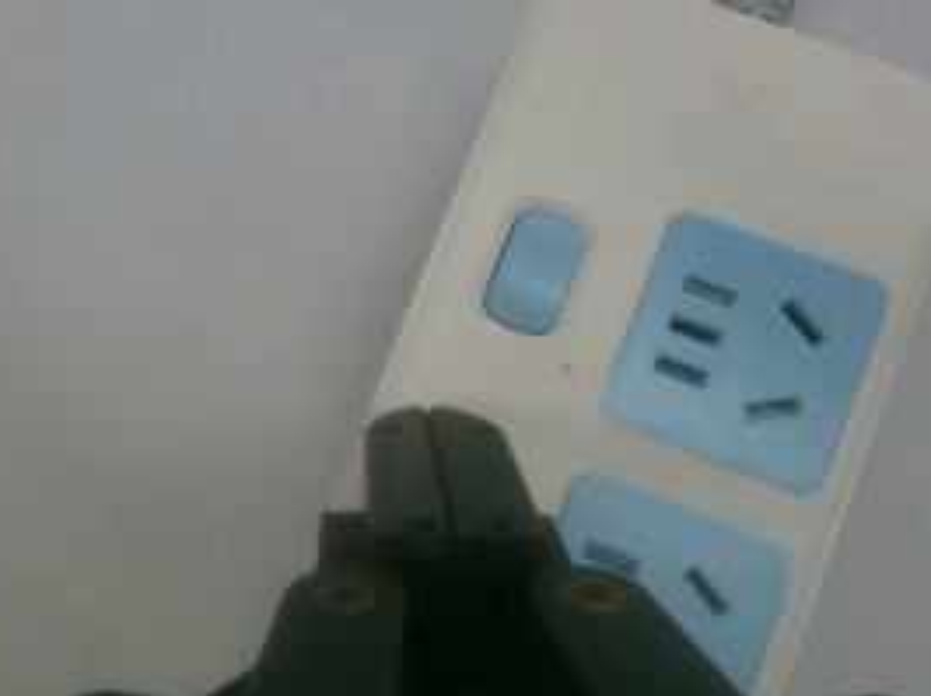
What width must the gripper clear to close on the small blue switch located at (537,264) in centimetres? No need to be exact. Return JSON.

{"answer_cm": 1}

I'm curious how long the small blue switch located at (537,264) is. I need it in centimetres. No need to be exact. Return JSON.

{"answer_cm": 2}

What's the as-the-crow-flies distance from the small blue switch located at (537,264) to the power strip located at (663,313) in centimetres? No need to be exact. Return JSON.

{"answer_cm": 2}

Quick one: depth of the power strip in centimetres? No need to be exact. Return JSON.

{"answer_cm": 11}

